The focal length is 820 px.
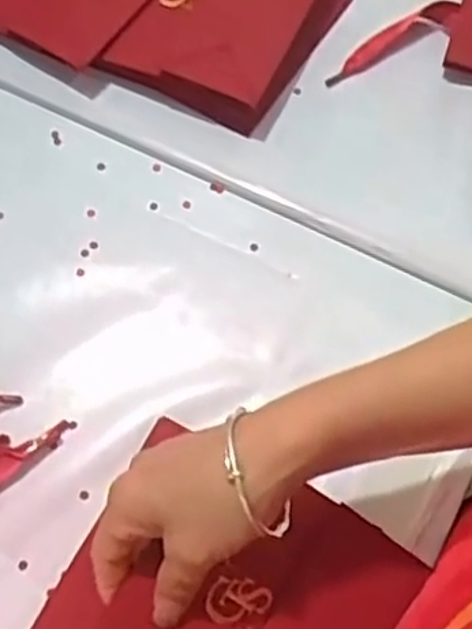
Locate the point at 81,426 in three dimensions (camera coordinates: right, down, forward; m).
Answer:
(-0.089, 0.065, 0.473)

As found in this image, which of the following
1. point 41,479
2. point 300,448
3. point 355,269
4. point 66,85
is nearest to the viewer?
point 300,448

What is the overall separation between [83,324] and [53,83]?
0.575ft

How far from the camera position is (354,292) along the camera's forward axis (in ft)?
1.65

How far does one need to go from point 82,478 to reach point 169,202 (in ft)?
0.60

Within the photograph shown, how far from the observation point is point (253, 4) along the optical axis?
1.801ft

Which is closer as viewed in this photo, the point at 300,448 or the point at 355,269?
the point at 300,448

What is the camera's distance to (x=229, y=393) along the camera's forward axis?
0.49 meters

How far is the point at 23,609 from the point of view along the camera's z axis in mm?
431

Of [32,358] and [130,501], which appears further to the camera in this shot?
[32,358]

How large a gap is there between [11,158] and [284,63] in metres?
0.19

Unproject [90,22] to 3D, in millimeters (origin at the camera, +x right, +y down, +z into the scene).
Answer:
(-97, -195, 564)

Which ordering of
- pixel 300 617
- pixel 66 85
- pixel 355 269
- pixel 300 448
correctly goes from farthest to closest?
pixel 66 85 → pixel 355 269 → pixel 300 617 → pixel 300 448

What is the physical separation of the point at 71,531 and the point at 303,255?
212mm

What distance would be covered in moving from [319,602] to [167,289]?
21.0cm

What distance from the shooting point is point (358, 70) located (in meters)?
0.55

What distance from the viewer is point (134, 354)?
19.51 inches

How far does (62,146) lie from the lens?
55.1 cm

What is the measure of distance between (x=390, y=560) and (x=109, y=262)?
0.808 feet

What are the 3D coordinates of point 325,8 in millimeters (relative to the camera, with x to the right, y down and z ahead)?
(63, -214, 579)

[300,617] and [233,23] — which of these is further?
[233,23]

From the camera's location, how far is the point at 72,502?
454 mm

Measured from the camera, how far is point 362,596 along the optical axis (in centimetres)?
40.6
